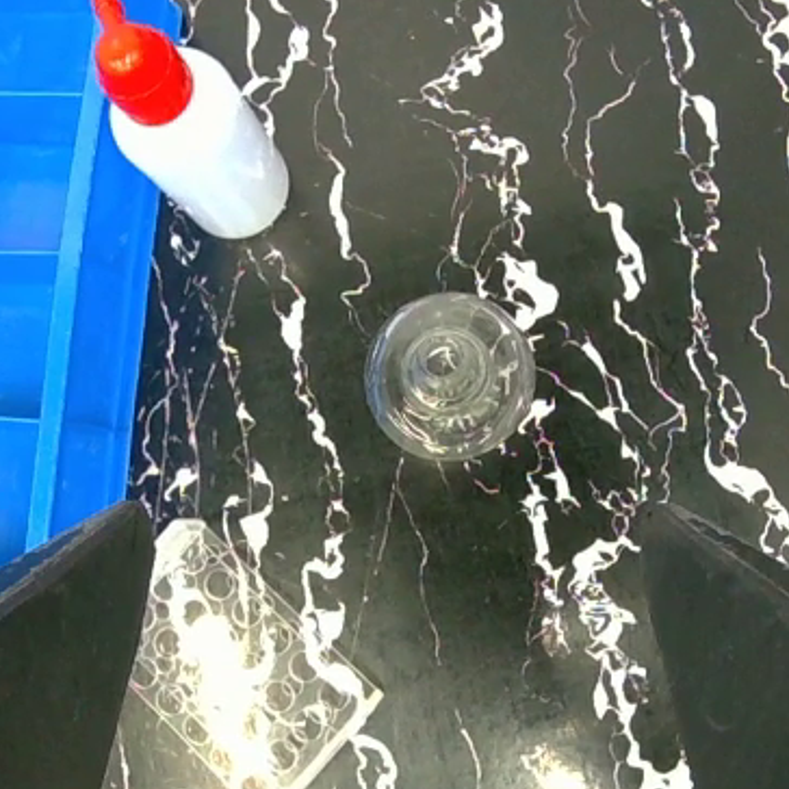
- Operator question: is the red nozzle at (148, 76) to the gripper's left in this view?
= Yes.
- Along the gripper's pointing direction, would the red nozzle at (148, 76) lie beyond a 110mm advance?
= Yes.
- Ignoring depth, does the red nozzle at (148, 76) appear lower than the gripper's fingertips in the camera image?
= No.
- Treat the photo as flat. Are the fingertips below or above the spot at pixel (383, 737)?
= Above.
